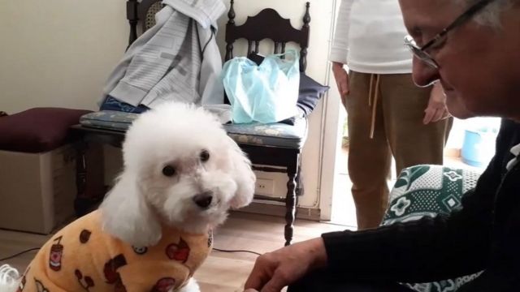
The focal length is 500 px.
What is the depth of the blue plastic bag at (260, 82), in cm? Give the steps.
Opposite edges: (222, 83), (299, 83)
True size ≈ 31.1 cm
Size in the image = 299 − 222 = 77 px
Distance from the camera = focal length × true size / size in the image = 500 × 31.1 / 77 = 201.9 cm
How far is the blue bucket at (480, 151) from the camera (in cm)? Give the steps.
Opposite edges: (478, 130), (478, 167)
True size ≈ 26.6 cm
Size in the image = 167 − 130 = 37 px
Distance from the camera = focal length × true size / size in the image = 500 × 26.6 / 37 = 359.5 cm
